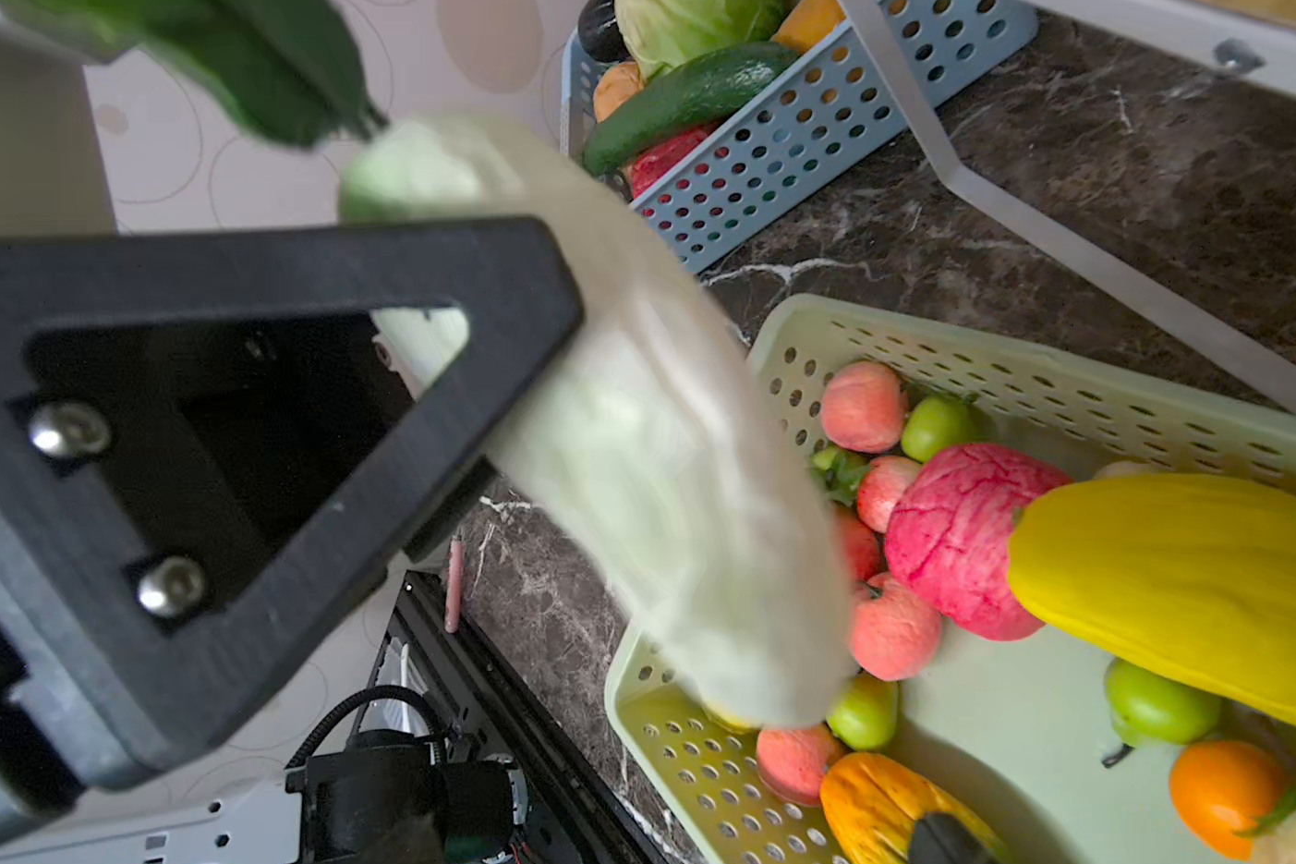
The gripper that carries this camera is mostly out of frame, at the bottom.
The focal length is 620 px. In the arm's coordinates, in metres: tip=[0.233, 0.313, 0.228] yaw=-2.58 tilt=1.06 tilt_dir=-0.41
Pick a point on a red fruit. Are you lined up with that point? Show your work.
Red fruit: at (890, 468)
Spot straight below the gripper: (1059, 777)
Gap right in the image: about -0.036 m
Gap up in the image: about 0.119 m
Image right, in the arm's axes = (cos(yaw), sin(yaw)) = (cos(-2.58), sin(-2.58)) = (-0.846, -0.533)
Image up, in the arm's axes = (-sin(yaw), cos(yaw)) = (0.533, -0.846)
Move = gap right * image right + gap up * image up = -0.036 * (-0.846, -0.533) + 0.119 * (0.533, -0.846) = (0.094, -0.081) m
Goal = tip + move = (0.233, 0.313) + (0.094, -0.081) = (0.327, 0.232) m
Distance to move = sqrt(0.094^2 + (-0.081)^2) = 0.124 m
Lined up (within 0.02 m)? 0.124 >= 0.02, so no
